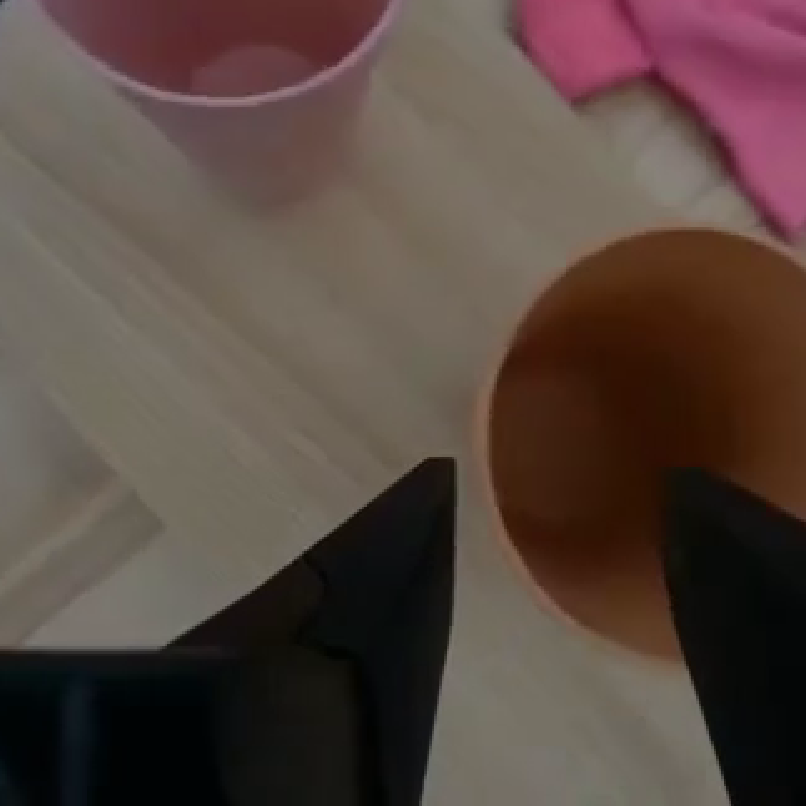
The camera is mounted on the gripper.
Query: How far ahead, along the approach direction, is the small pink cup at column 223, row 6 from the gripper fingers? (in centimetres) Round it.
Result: 17 cm
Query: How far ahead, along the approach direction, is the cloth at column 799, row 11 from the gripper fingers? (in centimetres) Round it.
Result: 27 cm
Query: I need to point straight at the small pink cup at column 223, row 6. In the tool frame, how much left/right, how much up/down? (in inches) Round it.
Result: left: 4 in / up: 3 in
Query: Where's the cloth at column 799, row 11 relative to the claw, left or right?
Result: right
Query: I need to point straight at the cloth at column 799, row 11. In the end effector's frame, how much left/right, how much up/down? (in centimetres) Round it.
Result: right: 12 cm / up: 8 cm
